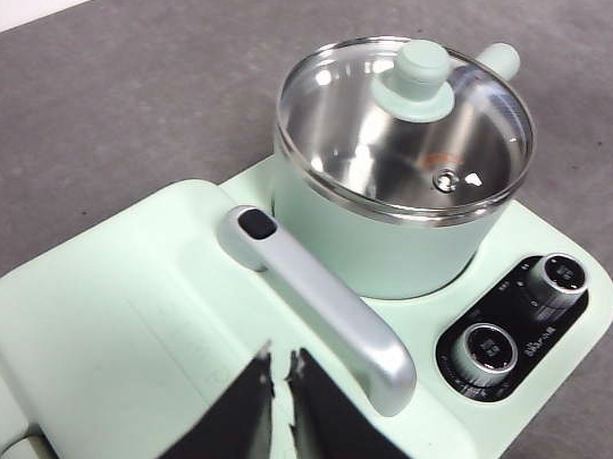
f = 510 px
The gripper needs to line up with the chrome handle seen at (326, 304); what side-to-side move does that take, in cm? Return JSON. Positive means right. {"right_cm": 2.2}
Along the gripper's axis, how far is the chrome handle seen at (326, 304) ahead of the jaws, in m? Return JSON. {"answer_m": 0.119}
